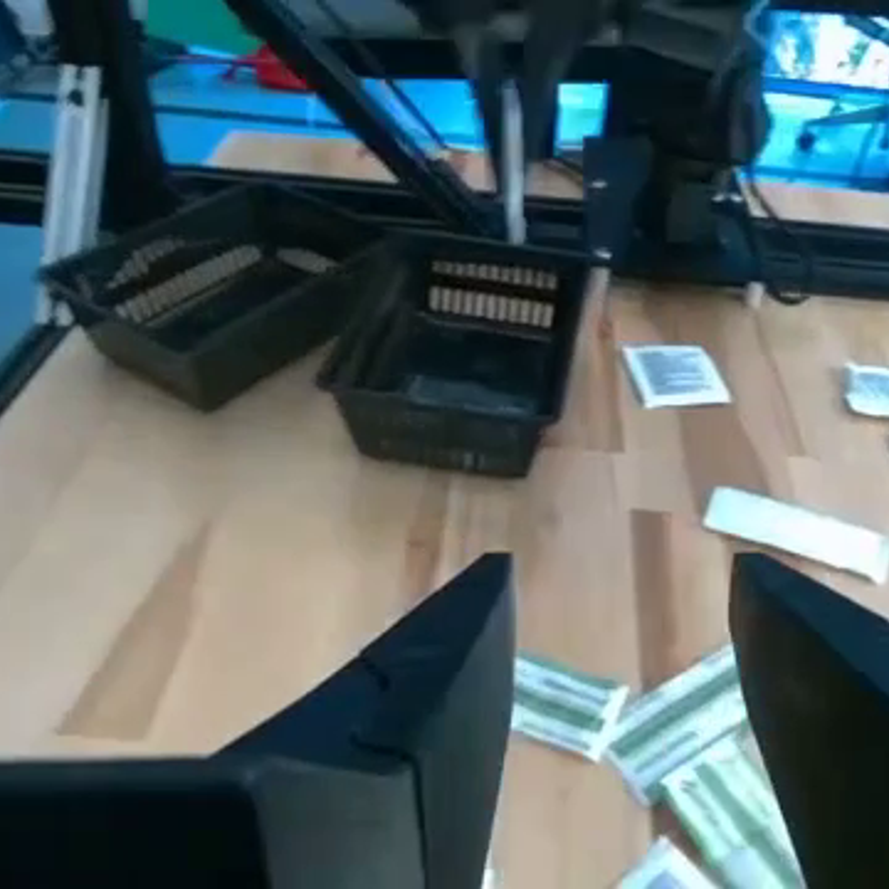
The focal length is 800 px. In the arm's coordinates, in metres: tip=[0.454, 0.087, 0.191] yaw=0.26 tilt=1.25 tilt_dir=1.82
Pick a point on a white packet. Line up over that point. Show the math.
White packet: at (749, 517)
Where the gripper would land: below the image
Error right in the image: about 0.093 m
Error up in the image: about 0.213 m
Image right, in the arm's axes = (cos(yaw), sin(yaw)) = (cos(0.26), sin(0.26)) = (0.966, 0.257)
Image up, in the arm's axes = (-sin(yaw), cos(yaw)) = (-0.257, 0.966)
Move = error right * image right + error up * image up = 0.093 * (0.966, 0.257) + 0.213 * (-0.257, 0.966) = (0.035, 0.230) m
Target = tip + move = (0.454, 0.087) + (0.035, 0.230) = (0.489, 0.317) m
Length of the move = sqrt(0.035^2 + 0.230^2) = 0.233 m
Lined up before the move (within 0.02 m)? 0.233 >= 0.02, so no
